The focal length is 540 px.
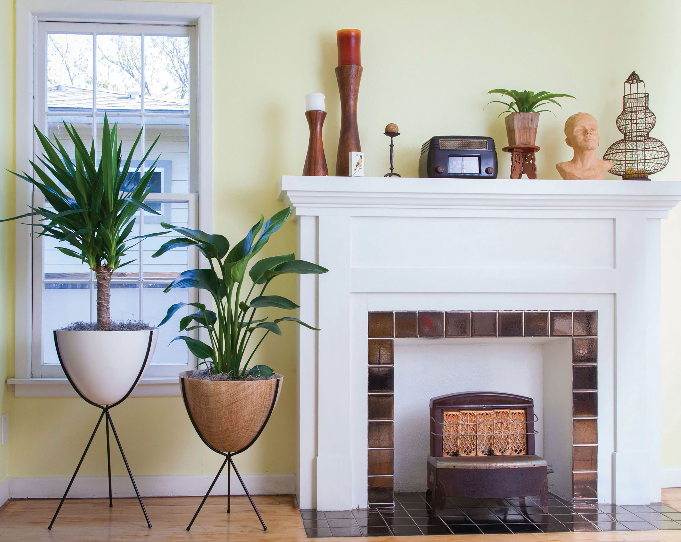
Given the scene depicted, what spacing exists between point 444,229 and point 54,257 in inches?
76.6

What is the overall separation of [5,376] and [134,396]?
0.61 metres

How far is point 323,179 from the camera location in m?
2.43

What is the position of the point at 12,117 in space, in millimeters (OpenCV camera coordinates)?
(-1610, -754, 2666)

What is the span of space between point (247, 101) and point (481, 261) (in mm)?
1414

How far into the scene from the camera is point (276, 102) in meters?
2.77

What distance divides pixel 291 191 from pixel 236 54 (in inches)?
34.4

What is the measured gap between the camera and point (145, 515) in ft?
7.70

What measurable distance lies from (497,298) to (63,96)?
7.85 ft

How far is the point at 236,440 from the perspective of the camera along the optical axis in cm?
220

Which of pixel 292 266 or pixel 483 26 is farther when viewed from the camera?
pixel 483 26

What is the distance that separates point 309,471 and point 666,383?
198 centimetres

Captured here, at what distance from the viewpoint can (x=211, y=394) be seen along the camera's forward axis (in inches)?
84.5

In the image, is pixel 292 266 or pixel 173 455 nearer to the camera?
pixel 292 266

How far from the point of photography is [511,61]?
287cm

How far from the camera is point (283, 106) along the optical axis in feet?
9.09

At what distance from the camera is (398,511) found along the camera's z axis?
8.07ft

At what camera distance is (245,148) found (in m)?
2.76

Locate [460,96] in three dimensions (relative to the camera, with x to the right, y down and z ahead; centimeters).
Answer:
(63, -91, 285)

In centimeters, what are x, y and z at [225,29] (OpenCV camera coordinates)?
(-58, -122, 275)
